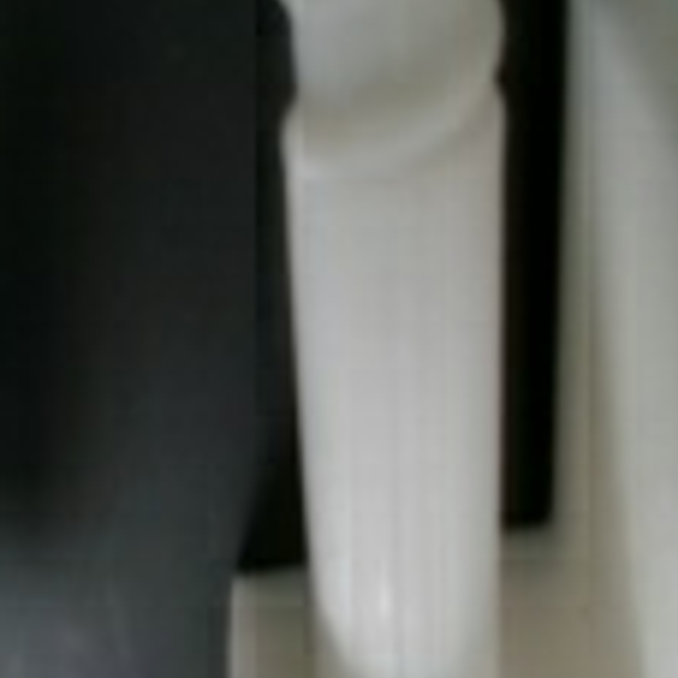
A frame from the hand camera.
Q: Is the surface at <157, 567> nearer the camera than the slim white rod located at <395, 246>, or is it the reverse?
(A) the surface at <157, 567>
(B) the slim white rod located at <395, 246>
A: B
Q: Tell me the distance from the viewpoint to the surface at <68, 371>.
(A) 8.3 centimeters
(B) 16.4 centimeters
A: A
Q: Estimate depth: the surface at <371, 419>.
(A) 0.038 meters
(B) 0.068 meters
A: B
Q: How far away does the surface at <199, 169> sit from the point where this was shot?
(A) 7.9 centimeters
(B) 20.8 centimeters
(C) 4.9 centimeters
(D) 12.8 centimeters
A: A
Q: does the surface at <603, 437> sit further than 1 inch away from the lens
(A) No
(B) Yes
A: B
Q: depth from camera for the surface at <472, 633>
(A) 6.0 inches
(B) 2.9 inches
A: B
